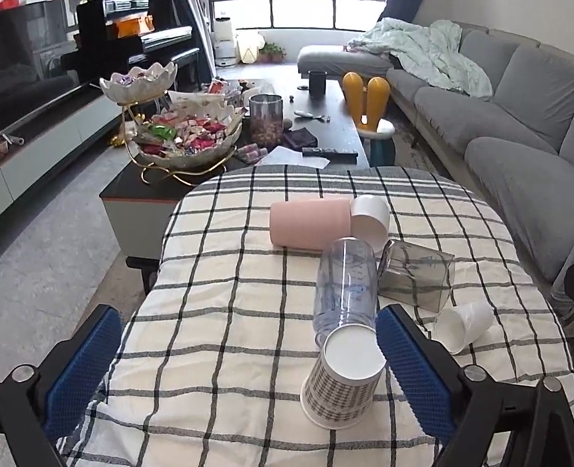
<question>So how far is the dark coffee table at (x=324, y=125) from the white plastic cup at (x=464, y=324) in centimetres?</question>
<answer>89.2</answer>
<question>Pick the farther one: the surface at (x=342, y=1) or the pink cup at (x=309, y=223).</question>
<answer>surface at (x=342, y=1)</answer>
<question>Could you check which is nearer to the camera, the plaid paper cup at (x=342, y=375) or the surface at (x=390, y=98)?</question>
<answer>plaid paper cup at (x=342, y=375)</answer>
